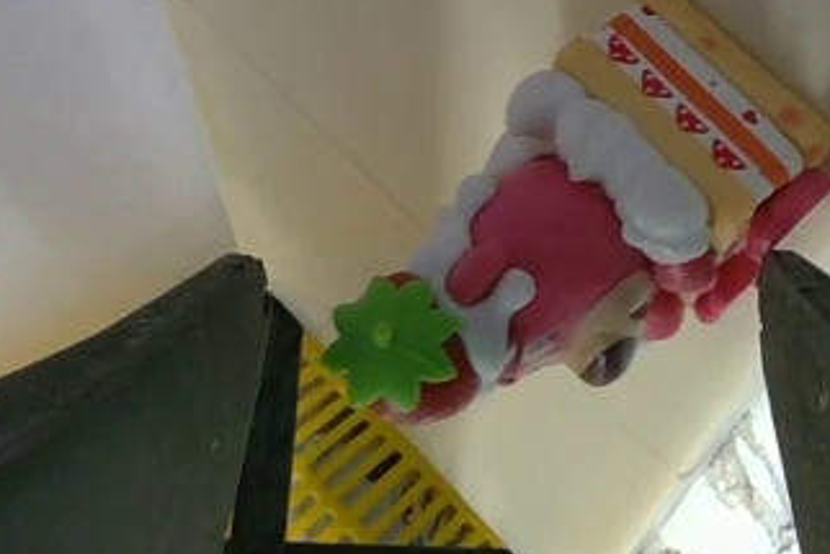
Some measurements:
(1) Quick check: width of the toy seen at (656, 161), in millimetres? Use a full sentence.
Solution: To fit around the toy seen at (656, 161), the fingers should spread 38 mm.
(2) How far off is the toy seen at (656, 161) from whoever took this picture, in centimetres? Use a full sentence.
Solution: The distance between the lens and the toy seen at (656, 161) is 13.7 cm.
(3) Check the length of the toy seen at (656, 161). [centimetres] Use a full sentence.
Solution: Physically, the toy seen at (656, 161) is about 6.8 cm in length.
